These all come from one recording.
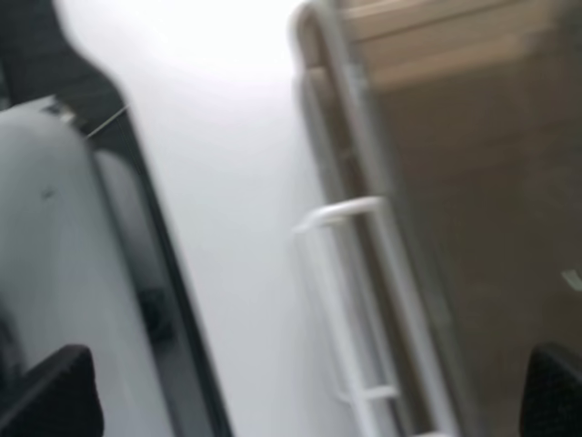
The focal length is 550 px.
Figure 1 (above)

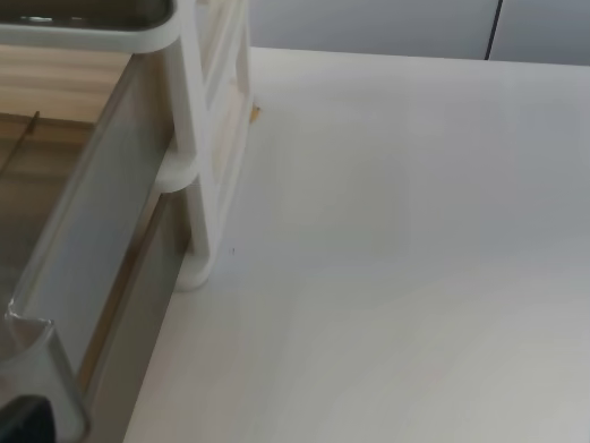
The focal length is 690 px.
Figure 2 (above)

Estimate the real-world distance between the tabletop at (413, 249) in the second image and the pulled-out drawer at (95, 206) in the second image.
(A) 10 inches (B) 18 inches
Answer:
A
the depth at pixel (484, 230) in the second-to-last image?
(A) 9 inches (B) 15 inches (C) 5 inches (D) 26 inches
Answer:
B
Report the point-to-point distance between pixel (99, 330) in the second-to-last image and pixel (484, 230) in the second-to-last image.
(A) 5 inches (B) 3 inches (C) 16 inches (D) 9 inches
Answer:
C
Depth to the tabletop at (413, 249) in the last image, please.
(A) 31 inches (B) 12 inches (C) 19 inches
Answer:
C
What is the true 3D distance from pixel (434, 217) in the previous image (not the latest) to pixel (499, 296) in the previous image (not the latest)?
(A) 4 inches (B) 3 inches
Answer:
B
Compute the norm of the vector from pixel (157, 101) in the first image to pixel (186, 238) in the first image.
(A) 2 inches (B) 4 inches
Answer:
B
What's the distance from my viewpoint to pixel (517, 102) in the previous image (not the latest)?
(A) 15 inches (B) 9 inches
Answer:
A
